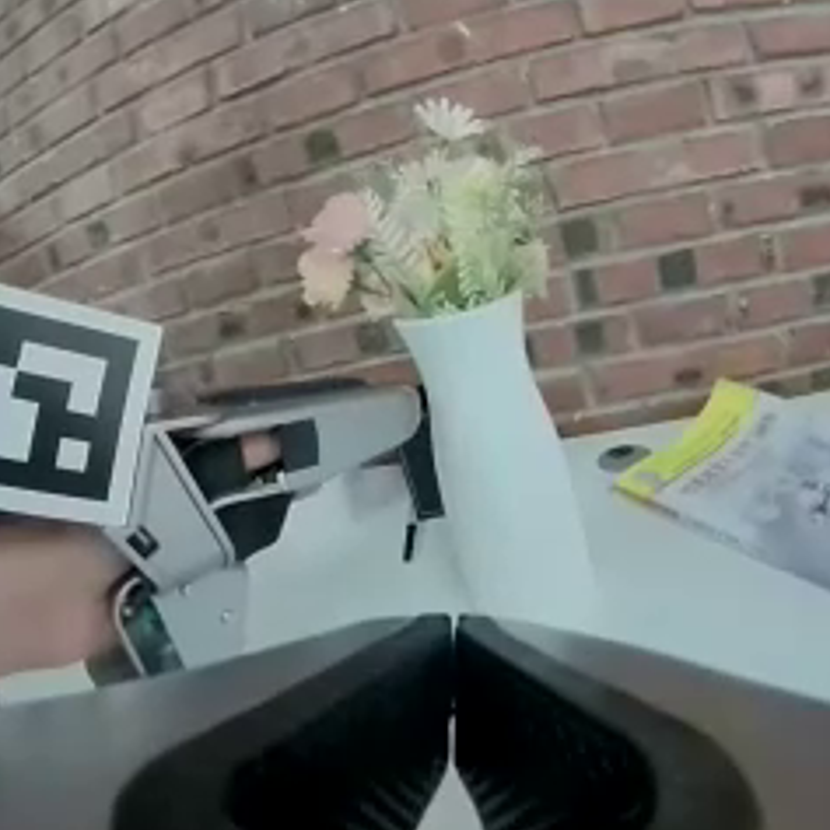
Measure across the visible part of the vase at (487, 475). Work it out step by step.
True size ≈ 7.7 cm
Edges: (444, 486), (563, 456)
Size in pixels = √((563 − 444)² + (486 − 456)²) = 123 px
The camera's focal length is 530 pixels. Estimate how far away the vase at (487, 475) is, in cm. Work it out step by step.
Depth = focal length × true size / size in pixels = 530 × 7.7 / 123 = 33.2 cm
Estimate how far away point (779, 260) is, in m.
0.538
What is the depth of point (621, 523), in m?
0.441
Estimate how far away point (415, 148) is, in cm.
55.9
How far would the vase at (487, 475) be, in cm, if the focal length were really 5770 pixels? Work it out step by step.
Depth = focal length × true size / size in pixels = 5770 × 7.7 / 123 = 361.2 cm
